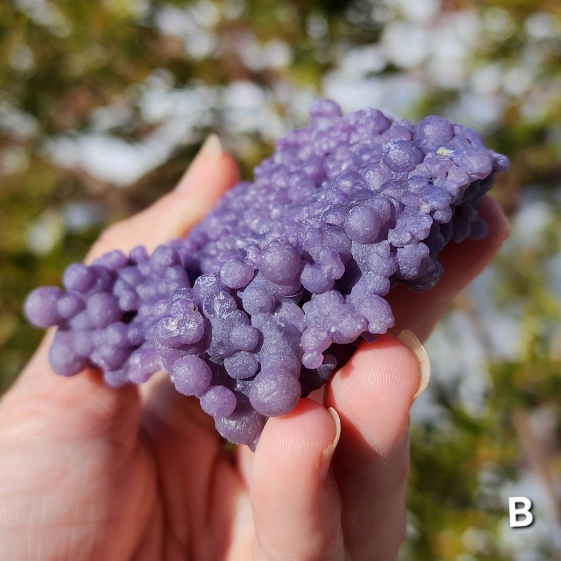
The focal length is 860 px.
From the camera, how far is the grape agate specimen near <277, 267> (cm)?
13.6 cm from the camera.
